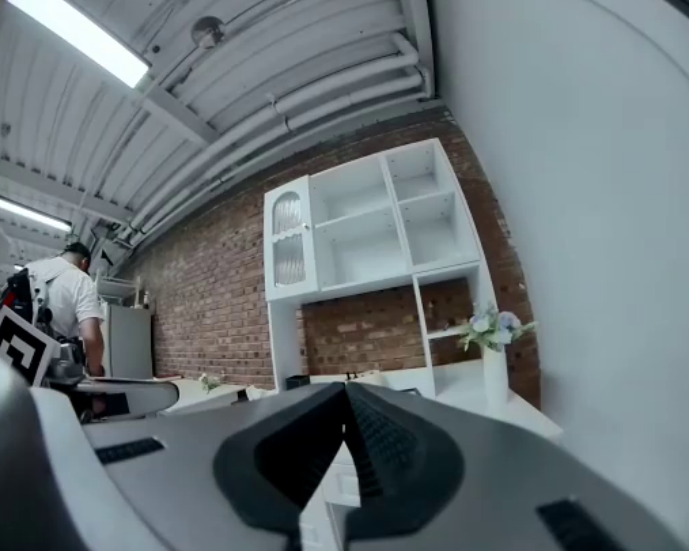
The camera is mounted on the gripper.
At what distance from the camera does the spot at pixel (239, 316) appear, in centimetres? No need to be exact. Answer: 143
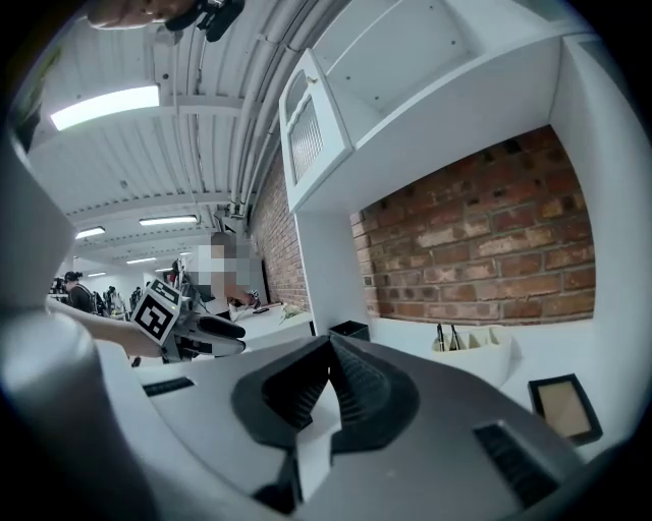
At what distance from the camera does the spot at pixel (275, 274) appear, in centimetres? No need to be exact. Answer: 191
